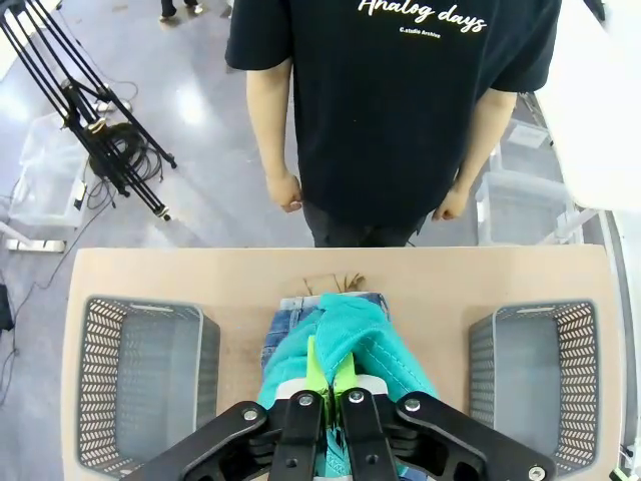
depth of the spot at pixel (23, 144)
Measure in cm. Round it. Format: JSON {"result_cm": 189}
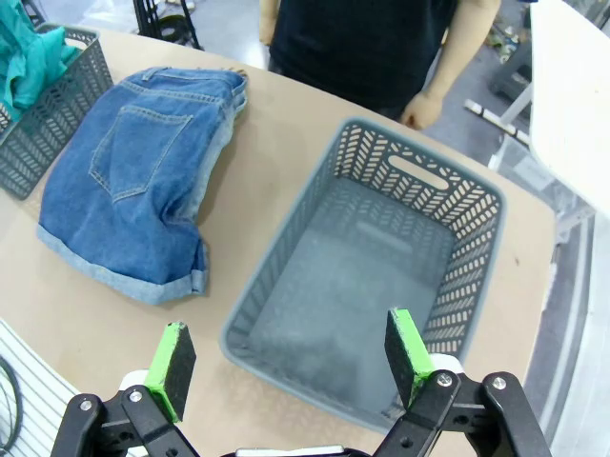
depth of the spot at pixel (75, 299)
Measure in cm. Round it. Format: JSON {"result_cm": 41}
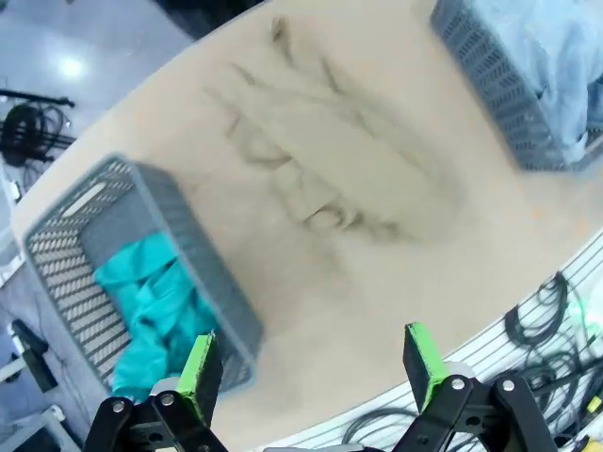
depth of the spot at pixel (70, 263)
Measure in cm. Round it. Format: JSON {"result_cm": 43}
